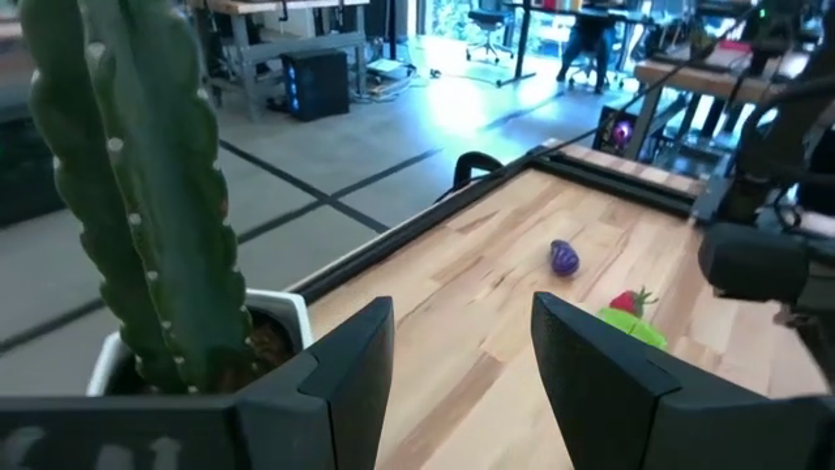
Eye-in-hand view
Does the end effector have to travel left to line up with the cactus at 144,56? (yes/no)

yes

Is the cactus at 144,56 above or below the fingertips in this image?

above

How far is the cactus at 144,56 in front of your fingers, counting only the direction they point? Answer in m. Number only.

0.079

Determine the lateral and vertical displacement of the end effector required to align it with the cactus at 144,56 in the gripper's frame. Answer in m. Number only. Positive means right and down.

(-0.118, -0.066)

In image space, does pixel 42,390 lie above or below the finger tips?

below

